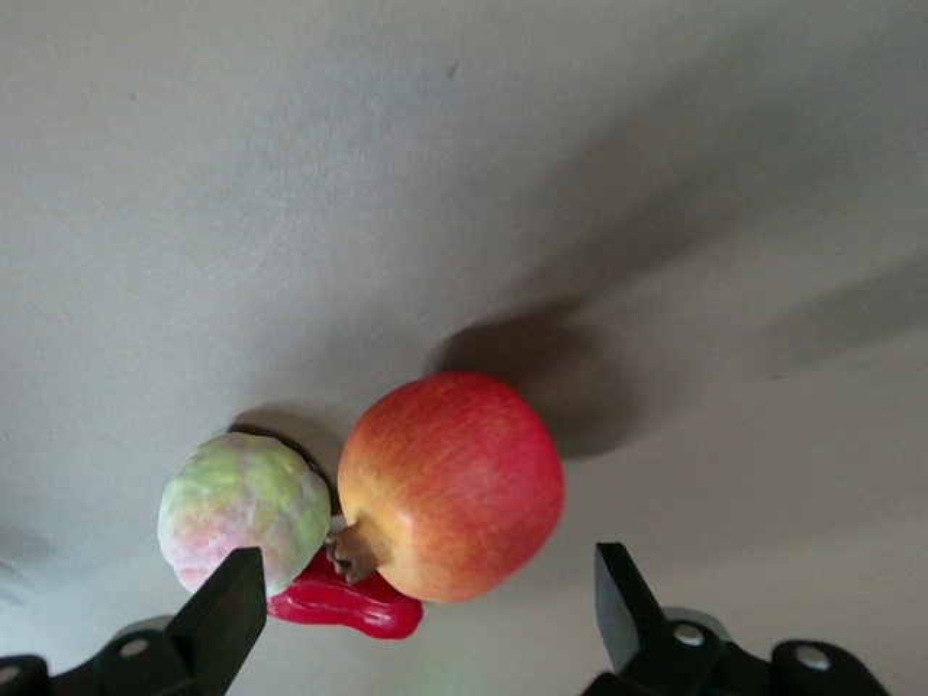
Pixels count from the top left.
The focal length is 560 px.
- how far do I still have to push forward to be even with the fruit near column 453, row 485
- 0.9 cm
